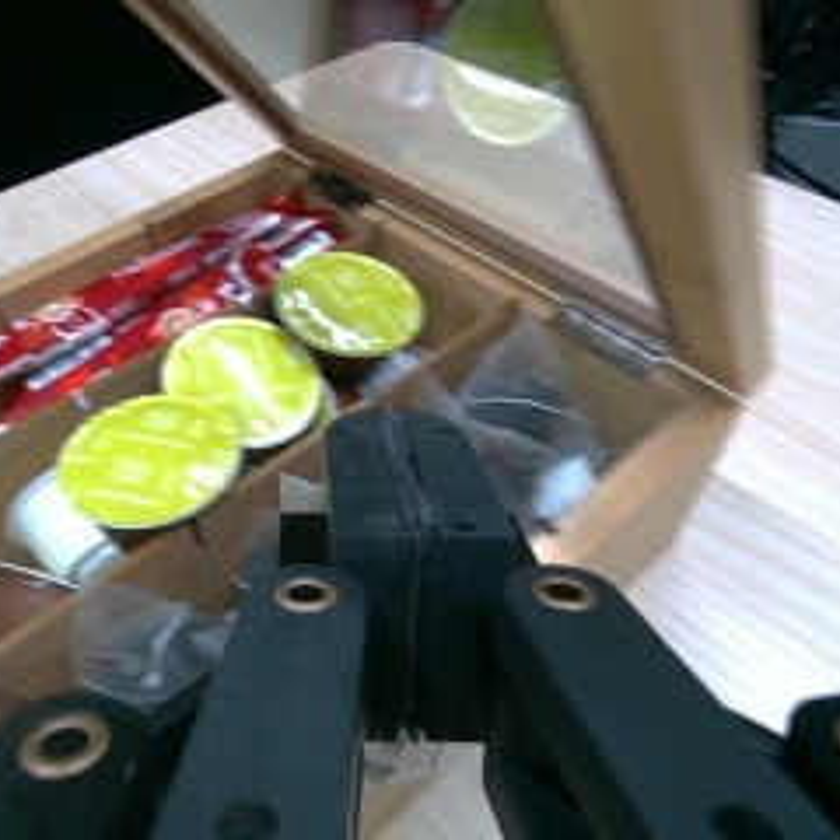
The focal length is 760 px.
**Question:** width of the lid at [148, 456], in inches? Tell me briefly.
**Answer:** The physical width of the lid at [148, 456] comes out to 2.1 inches.

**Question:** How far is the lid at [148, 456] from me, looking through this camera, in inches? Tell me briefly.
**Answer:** In camera coordinates, the lid at [148, 456] has a depth of 8.7 inches.

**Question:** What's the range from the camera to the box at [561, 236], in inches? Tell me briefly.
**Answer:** The depth of the box at [561, 236] is 9.0 inches.

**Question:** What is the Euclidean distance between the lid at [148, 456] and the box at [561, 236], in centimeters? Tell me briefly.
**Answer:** The 3D distance between the lid at [148, 456] and the box at [561, 236] comes to 13.9 centimeters.

